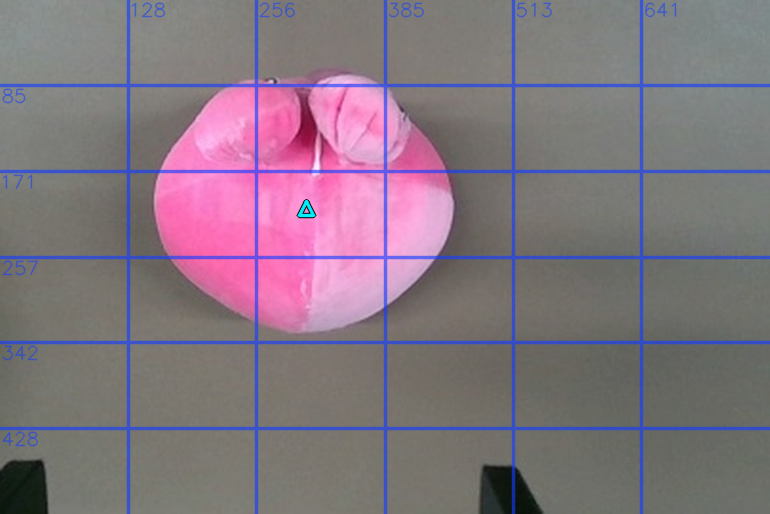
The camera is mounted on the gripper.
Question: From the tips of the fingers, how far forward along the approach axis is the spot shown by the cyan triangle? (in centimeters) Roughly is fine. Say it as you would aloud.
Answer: twenty-five centimetres

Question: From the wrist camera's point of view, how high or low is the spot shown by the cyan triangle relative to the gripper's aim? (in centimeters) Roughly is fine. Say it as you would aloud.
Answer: up four centimetres

